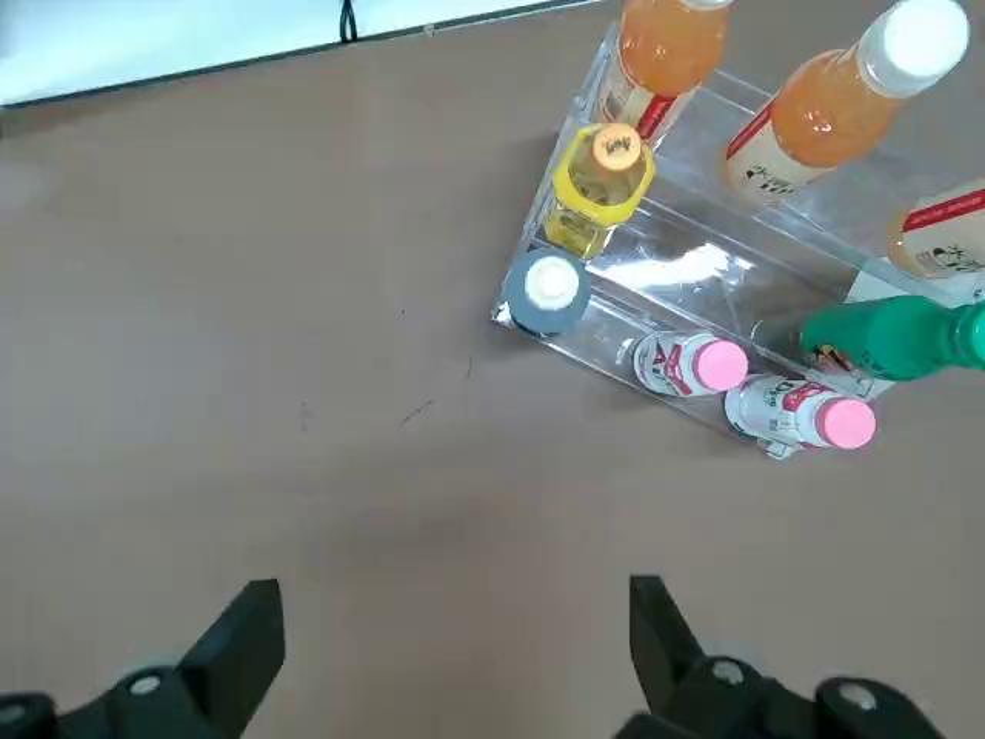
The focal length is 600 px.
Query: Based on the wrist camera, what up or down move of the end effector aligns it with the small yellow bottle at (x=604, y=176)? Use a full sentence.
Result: The up/down move of the end effector in its own frame that lines it up with the small yellow bottle at (x=604, y=176) is 148mm up.
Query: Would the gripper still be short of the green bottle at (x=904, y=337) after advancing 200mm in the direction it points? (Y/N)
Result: Y
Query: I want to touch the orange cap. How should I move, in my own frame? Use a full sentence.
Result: Relative to the gripper's fingertips, the orange cap is positioned 80mm to the right, 163mm up and 212mm forward.
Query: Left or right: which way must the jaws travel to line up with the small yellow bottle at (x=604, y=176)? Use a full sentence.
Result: With the gripper as reference, the small yellow bottle at (x=604, y=176) sits to the right.
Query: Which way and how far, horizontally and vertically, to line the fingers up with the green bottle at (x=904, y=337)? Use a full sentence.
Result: Lining up the fingers on the green bottle at (x=904, y=337) means moving them 299mm to the right and 48mm up.
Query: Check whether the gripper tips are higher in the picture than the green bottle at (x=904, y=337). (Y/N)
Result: N.
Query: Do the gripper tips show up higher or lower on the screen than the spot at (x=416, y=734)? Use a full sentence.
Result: The gripper tips are higher in the picture.
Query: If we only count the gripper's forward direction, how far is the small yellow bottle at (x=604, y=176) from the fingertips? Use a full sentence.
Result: Counting only the direction the gripper points, the small yellow bottle at (x=604, y=176) is ahead of the jaw tips by 223mm.
